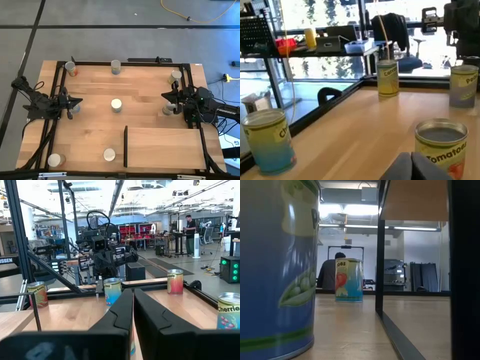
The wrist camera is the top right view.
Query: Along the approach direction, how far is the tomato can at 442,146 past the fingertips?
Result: 159 mm
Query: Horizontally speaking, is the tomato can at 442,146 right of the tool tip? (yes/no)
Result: yes
